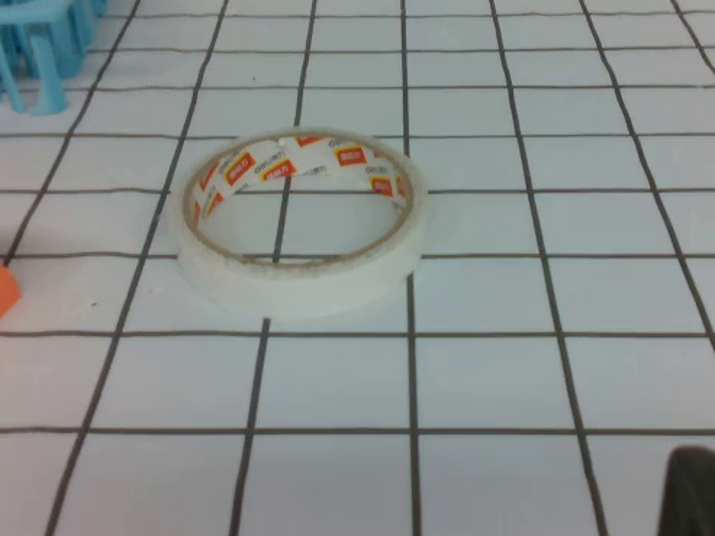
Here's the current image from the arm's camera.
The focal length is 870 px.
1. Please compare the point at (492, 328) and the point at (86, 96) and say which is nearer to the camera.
The point at (492, 328).
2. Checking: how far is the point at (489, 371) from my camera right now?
Around 27.6 centimetres.
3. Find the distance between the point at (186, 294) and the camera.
Around 30.5 centimetres.
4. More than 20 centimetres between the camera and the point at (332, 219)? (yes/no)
Yes.
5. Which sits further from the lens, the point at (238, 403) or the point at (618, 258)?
The point at (618, 258).
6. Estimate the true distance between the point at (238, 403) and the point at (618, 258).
Around 14.6 centimetres.
